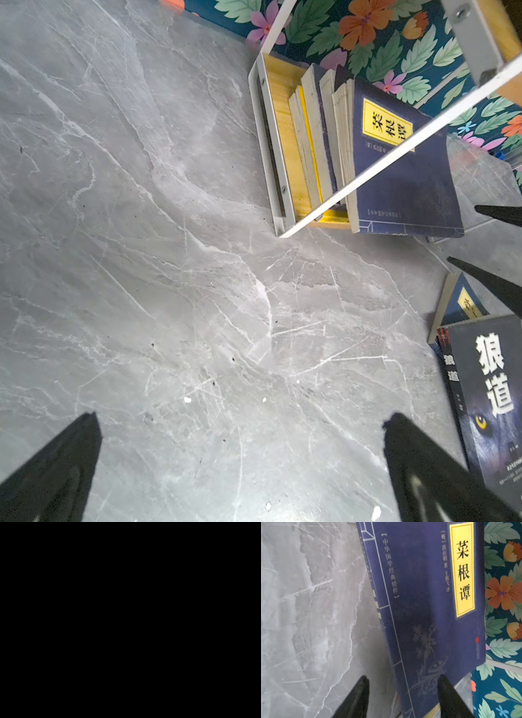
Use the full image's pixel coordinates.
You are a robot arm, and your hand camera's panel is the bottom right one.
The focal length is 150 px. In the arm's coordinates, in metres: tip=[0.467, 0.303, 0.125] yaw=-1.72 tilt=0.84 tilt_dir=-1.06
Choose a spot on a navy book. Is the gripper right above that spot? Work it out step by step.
Navy book: at (421, 586)
Going straight down, the gripper lands at: (341, 644)
Error right in the image ≈ 0.043 m
Error up in the image ≈ 0.062 m
Image right, in the arm's axes = (cos(yaw), sin(yaw)) = (cos(-1.72), sin(-1.72)) = (-0.149, -0.989)
Image up, in the arm's axes = (-sin(yaw), cos(yaw)) = (0.989, -0.149)
Move = error right × image right + error up × image up = 0.043 × (-0.149, -0.989) + 0.062 × (0.989, -0.149) = (0.055, -0.052) m
Target = tip + move = (0.467, 0.303) + (0.055, -0.052) = (0.522, 0.251) m
Distance to move = √(0.055² + (-0.052)²) = 0.076 m
Lined up (within 0.02 m)? 0.076 ≥ 0.02, so no
